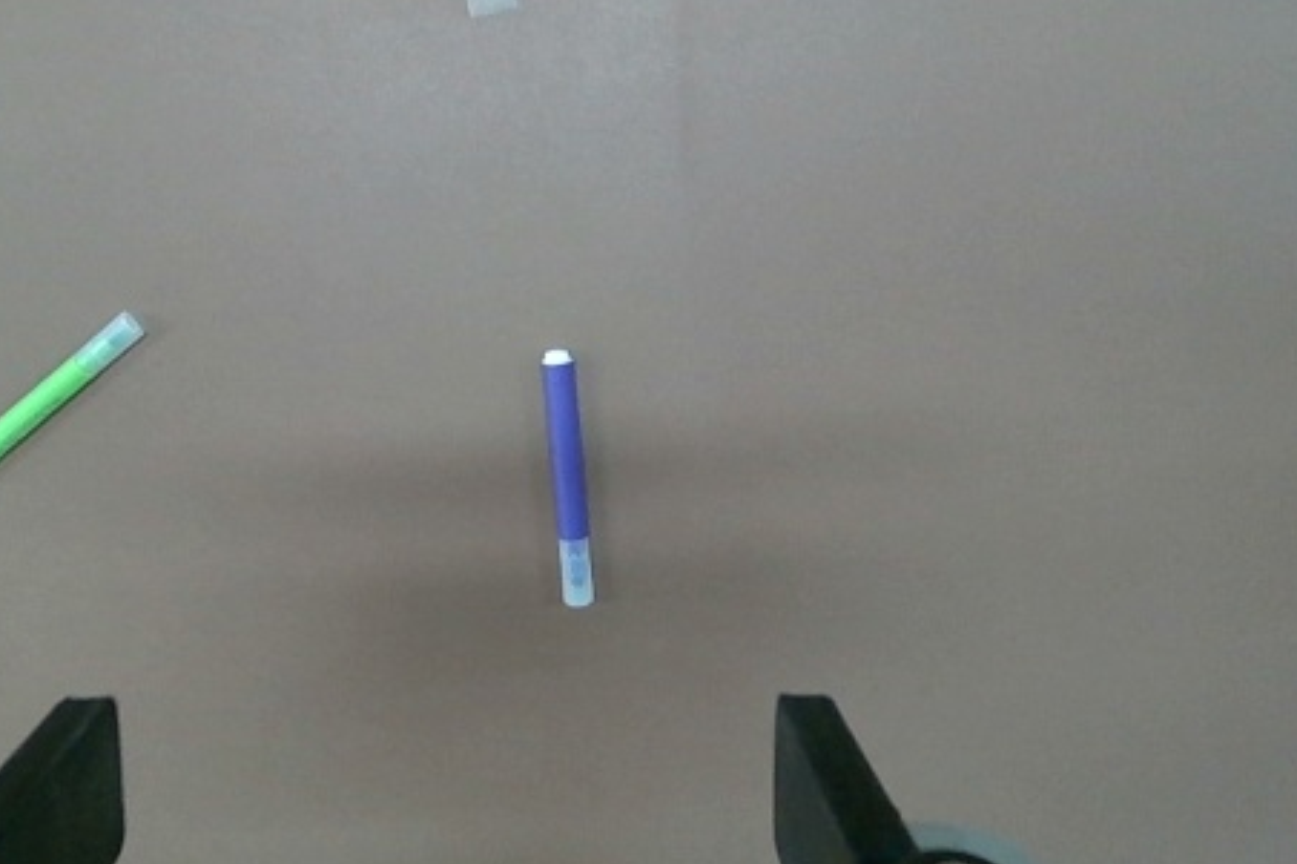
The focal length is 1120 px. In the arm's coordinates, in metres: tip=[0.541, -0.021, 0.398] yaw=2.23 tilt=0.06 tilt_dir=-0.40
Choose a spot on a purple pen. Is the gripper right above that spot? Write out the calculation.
Purple pen: at (558, 363)
Spot straight below the gripper: (544, 330)
Gap right in the picture: about 0.007 m
Gap up in the picture: about -0.016 m
Picture right, in the arm's axes = (cos(yaw), sin(yaw)) = (cos(2.23), sin(2.23)) = (-0.612, 0.790)
Picture up, in the arm's axes = (-sin(yaw), cos(yaw)) = (-0.790, -0.612)
Move = gap right * picture right + gap up * picture up = 0.007 * (-0.612, 0.790) + (-0.016) * (-0.790, -0.612) = (0.008, 0.015) m
New position = tip + move = (0.541, -0.021) + (0.008, 0.015) = (0.549, -0.006) m
Length of the move = sqrt(0.008^2 + 0.015^2) = 0.017 m
Lined up (within 0.02 m)? 0.017 < 0.02, so yes
